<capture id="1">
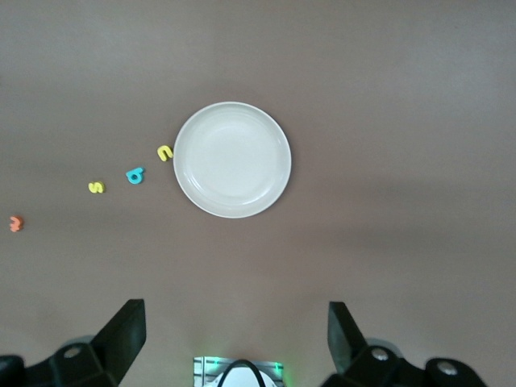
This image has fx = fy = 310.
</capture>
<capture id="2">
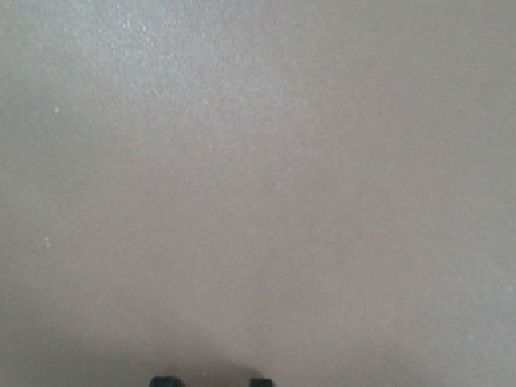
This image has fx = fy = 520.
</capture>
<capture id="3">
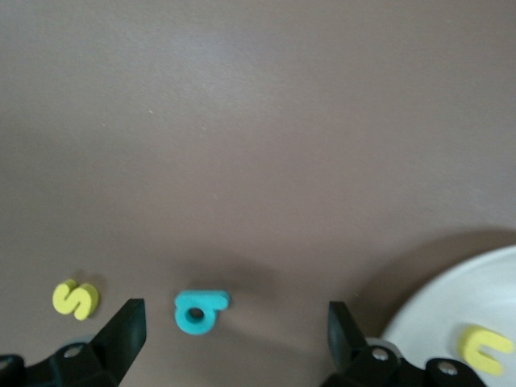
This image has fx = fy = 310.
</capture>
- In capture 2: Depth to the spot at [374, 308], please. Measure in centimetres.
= 16.0
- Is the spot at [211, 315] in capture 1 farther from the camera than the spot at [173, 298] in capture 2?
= Yes.
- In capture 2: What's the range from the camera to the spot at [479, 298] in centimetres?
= 16.1
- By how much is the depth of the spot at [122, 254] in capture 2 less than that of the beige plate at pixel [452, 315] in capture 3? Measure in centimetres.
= 2.4
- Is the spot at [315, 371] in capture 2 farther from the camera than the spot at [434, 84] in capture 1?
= No.
